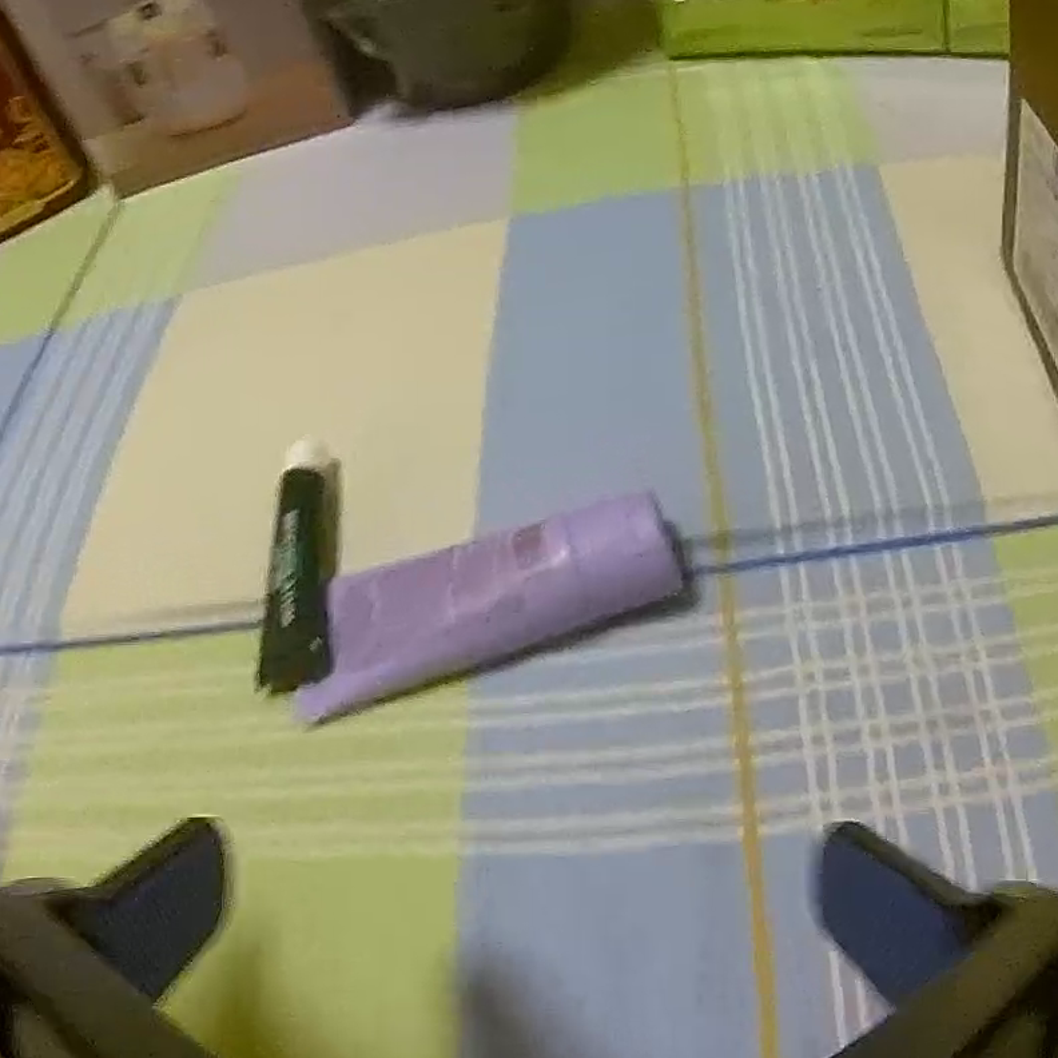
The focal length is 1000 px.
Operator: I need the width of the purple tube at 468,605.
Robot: 3.1 cm
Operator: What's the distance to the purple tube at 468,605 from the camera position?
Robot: 25.2 cm
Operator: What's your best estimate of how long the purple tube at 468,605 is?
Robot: 9.4 cm
